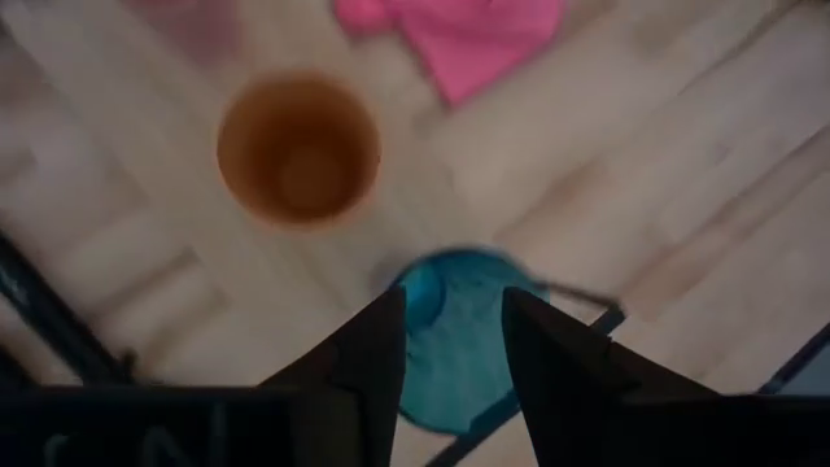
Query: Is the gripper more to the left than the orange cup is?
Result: Nope.
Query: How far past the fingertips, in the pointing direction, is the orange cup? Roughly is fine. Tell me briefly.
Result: Around 24cm forward.
